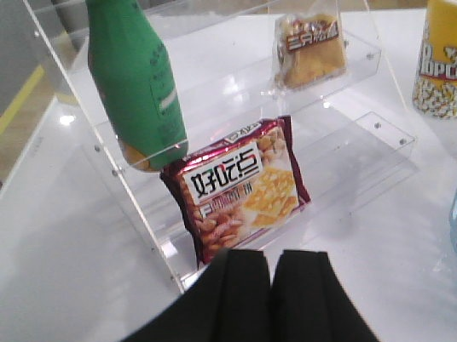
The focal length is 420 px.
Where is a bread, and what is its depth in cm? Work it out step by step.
Pixel: (311, 51)
Edge pixels: (307, 19), (312, 81)
Size in pixels = √((312 − 307)² + (81 − 19)²) = 62 px
Physical size ≈ 7.0 cm
Depth = focal length × physical size / size in pixels = 420 × 7.0 / 62 = 47.4 cm
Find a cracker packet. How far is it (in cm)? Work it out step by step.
Pixel: (240, 188)
Edge pixels: (183, 216), (296, 159)
Size in pixels = √((296 − 183)² + (216 − 159)²) = 127 px
Physical size ≈ 13.6 cm
Depth = focal length × physical size / size in pixels = 420 × 13.6 / 127 = 45.0 cm
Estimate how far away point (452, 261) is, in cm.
45.0
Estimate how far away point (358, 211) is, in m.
0.499
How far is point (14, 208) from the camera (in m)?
0.519
